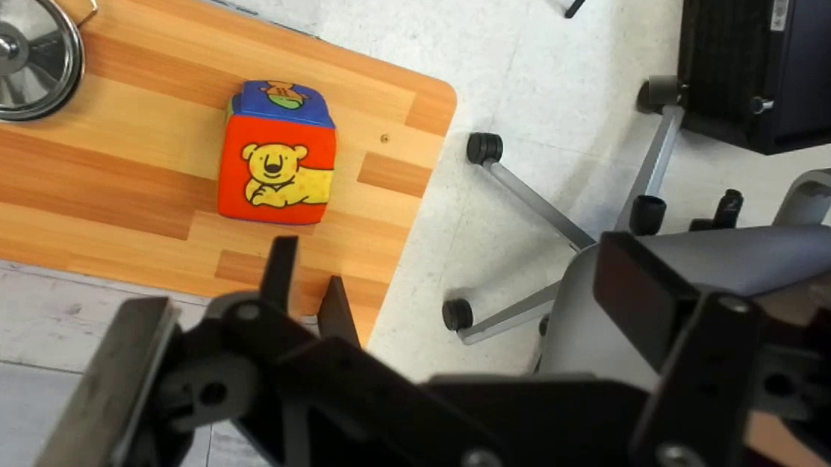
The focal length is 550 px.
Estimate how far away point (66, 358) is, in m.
0.431
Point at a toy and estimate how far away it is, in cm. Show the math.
Location: (277, 165)
Endpoints: (271, 221), (286, 83)
Apparent size = sqrt((286 - 271)**2 + (221 - 83)**2) = 139 px
True size ~ 11.2 cm
Depth = focal length * true size / apparent size = 550 * 11.2 / 139 = 44.3 cm
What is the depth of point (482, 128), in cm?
107.1
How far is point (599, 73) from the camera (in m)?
1.075
